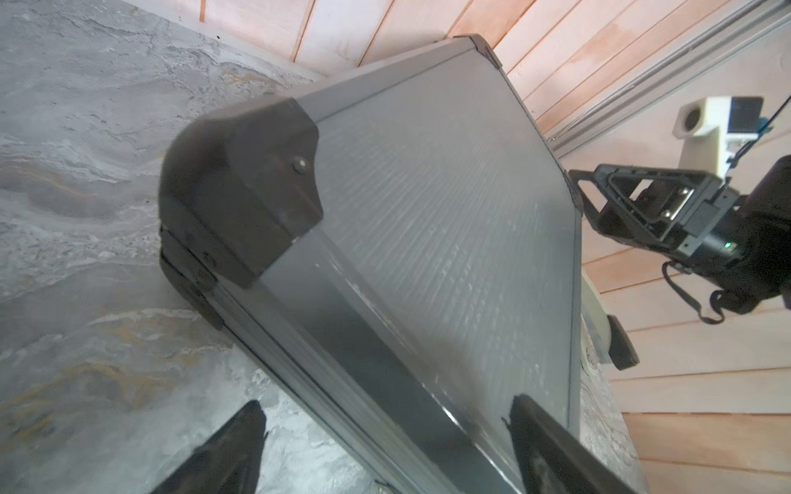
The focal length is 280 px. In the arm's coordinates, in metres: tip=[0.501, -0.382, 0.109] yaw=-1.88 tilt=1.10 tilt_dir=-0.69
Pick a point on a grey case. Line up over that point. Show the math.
Grey case: at (369, 211)
Where the gripper would land: (389, 408)
Offset right in the picture ≈ -0.021 m
Offset up in the picture ≈ 0.057 m
Picture right, in the arm's axes = (cos(yaw), sin(yaw)) = (cos(-1.88), sin(-1.88)) = (-0.304, -0.953)
Picture up, in the arm's axes = (-sin(yaw), cos(yaw)) = (0.953, -0.304)
Move = offset right × picture right + offset up × picture up = -0.021 × (-0.304, -0.953) + 0.057 × (0.953, -0.304) = (0.061, 0.003) m
Target = tip + move = (0.501, -0.382) + (0.061, 0.003) = (0.562, -0.379) m
Distance to move = √(0.061² + 0.003²) = 0.061 m
Lined up to begin with (within 0.02 m)? 0.061 ≥ 0.02, so no
